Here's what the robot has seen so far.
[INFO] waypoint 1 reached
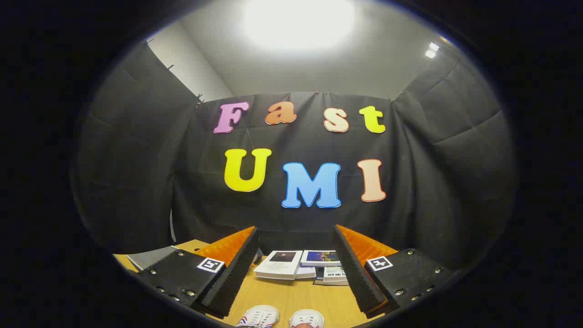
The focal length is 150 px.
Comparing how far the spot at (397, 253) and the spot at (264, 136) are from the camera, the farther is the spot at (264, 136).
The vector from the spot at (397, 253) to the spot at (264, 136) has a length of 1.047 meters.
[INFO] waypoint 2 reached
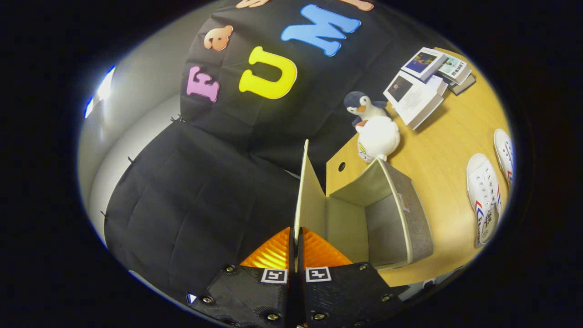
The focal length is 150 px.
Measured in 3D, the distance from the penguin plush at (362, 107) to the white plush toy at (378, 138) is 0.158 meters.
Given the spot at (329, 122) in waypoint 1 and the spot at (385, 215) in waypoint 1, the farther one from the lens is the spot at (329, 122) in waypoint 1.
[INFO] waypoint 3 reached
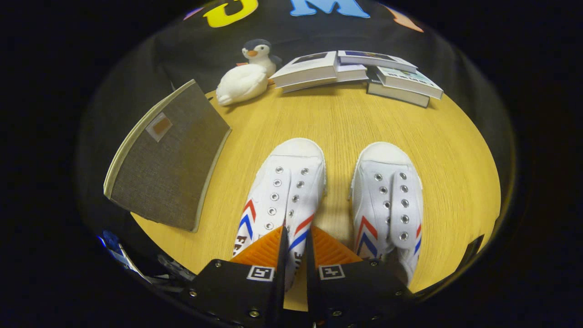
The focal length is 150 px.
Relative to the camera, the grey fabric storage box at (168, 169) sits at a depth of 0.161 meters.
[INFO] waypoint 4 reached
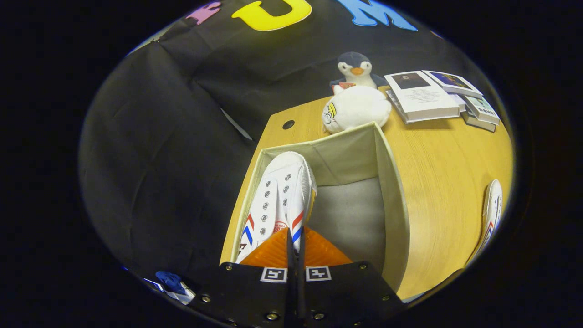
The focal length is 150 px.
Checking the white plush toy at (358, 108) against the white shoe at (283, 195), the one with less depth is the white shoe.
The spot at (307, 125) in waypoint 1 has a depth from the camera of 1.017 meters.
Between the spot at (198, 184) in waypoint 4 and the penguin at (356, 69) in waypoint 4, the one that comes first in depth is the penguin at (356, 69) in waypoint 4.
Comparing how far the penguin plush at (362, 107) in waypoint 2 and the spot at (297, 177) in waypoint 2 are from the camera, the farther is the spot at (297, 177) in waypoint 2.
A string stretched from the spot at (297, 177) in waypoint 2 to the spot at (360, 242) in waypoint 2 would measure 0.924 meters.
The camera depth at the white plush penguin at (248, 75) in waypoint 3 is 0.331 meters.
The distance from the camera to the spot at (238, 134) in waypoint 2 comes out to 1.034 meters.
